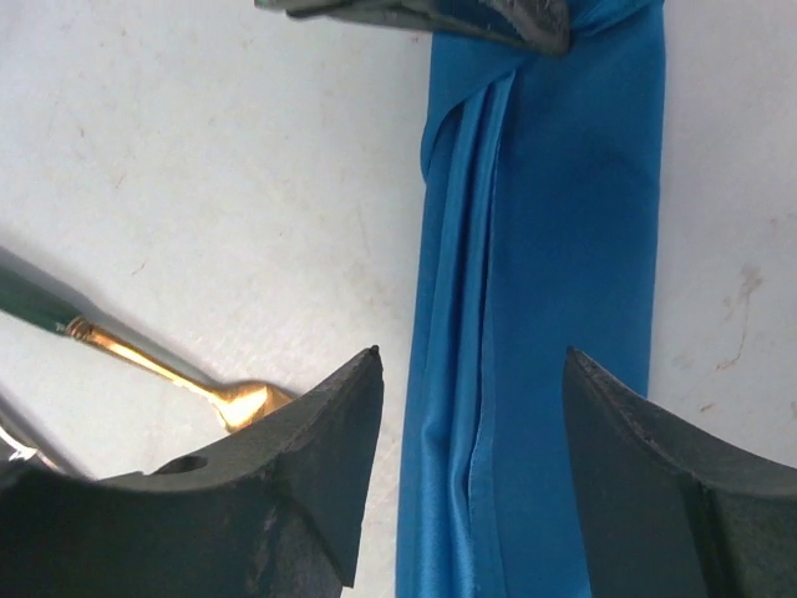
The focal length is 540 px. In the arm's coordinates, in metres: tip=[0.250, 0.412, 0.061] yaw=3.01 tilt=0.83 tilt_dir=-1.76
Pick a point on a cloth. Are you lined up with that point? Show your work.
Cloth: at (543, 131)
Going straight down, the gripper lands at: (465, 342)
Offset right in the image ≈ 0.027 m
Offset up in the image ≈ 0.074 m
Image right, in the arm's axes = (cos(yaw), sin(yaw)) = (cos(3.01), sin(3.01)) = (-0.991, 0.131)
Image up, in the arm's axes = (-sin(yaw), cos(yaw)) = (-0.131, -0.991)
Move = offset right × image right + offset up × image up = 0.027 × (-0.991, 0.131) + 0.074 × (-0.131, -0.991) = (-0.036, -0.070) m
Target = tip + move = (0.250, 0.412) + (-0.036, -0.070) = (0.214, 0.342) m
Length of the move = √((-0.036)² + (-0.070)²) = 0.079 m
Lined up (within 0.02 m)? 0.079 ≥ 0.02, so no
